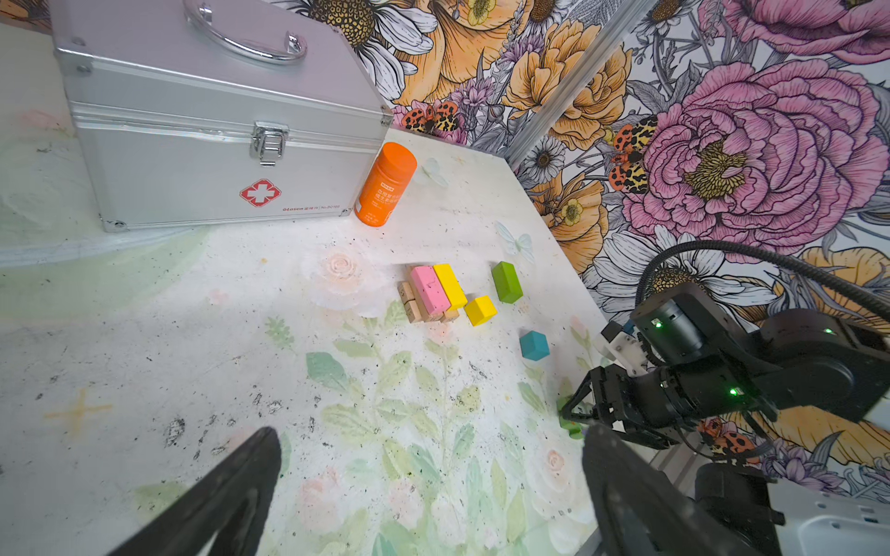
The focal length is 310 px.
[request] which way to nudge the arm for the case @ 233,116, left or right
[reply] left
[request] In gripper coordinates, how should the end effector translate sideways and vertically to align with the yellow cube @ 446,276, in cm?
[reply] right 2.1 cm, down 11.6 cm
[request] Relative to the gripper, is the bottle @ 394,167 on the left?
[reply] yes
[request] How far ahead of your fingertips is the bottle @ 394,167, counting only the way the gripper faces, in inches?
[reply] roughly 13.8 in
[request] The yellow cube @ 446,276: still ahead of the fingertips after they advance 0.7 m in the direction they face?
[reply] no
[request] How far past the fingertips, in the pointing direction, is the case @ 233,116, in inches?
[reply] roughly 9.1 in
